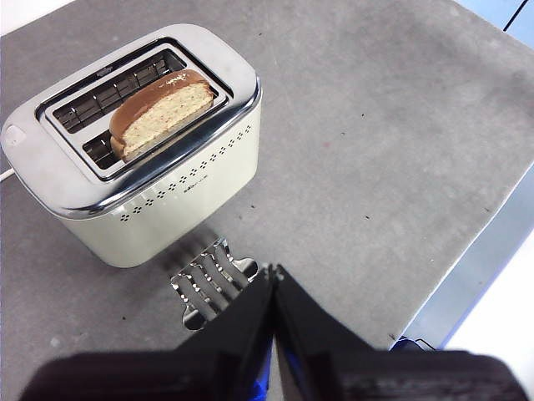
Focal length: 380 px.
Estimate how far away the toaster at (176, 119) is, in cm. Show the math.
Physical size ≈ 25.1 cm
Edges: (46, 209), (251, 68)
Apparent size = √((251 − 46)² + (209 − 68)²) = 249 px
Depth = focal length × physical size / apparent size = 380 × 25.1 / 249 = 38.3 cm
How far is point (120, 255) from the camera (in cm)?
43.4
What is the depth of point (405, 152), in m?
0.61
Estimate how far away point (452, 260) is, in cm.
52.7
